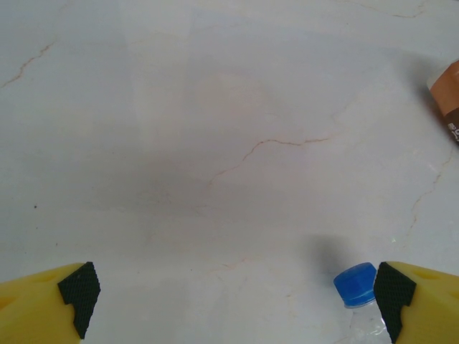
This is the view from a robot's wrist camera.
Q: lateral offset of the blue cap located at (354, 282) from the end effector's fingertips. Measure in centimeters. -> Roughly 7.9 centimeters right.
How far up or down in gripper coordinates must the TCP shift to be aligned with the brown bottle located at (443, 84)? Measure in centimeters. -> Move the gripper 2.9 centimeters up.
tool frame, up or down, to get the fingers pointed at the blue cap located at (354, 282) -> Move the gripper down.
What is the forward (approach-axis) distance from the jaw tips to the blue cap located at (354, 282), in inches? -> Roughly 2.5 inches ahead of the tips.
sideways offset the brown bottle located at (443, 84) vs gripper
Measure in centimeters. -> Estimate: 21.5 centimeters right.
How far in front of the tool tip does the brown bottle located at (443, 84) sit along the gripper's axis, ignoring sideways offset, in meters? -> Roughly 0.228 meters.
